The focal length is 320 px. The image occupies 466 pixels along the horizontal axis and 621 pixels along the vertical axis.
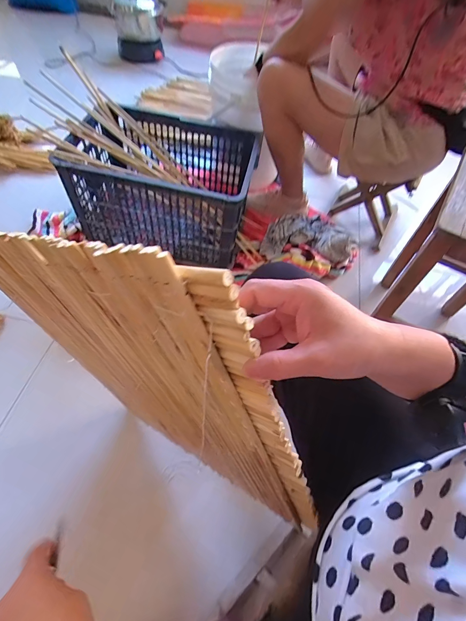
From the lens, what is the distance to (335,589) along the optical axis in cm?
30.2

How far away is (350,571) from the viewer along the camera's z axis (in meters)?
0.29

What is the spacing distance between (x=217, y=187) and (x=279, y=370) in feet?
3.26

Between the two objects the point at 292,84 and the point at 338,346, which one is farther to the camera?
the point at 292,84

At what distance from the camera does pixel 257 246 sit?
3.398 ft

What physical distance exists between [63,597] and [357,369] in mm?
294

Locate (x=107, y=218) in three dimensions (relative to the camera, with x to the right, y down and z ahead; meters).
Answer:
(-0.358, -0.262, 0.897)

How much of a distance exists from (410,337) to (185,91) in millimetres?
1598

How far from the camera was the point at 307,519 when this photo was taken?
0.44m

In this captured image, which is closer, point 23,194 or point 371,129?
point 371,129

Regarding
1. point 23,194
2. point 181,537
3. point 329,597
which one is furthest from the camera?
point 23,194

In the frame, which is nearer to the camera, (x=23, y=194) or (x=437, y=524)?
(x=437, y=524)

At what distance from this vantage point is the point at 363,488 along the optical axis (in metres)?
0.37

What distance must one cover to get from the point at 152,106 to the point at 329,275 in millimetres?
1056

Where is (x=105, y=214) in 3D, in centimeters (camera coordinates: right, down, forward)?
(-35.9, -27.0, 88.5)

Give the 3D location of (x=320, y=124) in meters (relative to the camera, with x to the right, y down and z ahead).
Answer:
(0.227, -0.481, 0.816)

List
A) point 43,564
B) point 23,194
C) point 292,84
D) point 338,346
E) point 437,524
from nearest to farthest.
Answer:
point 338,346 → point 437,524 → point 43,564 → point 292,84 → point 23,194

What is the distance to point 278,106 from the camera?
2.756 feet

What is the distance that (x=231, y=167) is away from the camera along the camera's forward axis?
3.389 feet

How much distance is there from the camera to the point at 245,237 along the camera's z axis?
1.03 meters

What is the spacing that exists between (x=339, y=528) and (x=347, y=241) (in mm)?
855

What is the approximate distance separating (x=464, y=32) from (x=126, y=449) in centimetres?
120.9

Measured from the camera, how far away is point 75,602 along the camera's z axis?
256 millimetres
